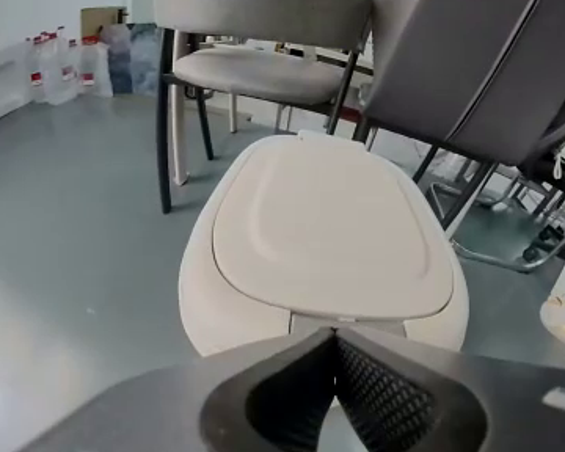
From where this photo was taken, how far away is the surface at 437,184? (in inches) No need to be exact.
~42 inches.
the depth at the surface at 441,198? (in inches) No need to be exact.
~40 inches.
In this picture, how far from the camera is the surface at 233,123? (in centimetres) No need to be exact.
~121 centimetres.
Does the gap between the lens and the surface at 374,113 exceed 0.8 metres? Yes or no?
No.
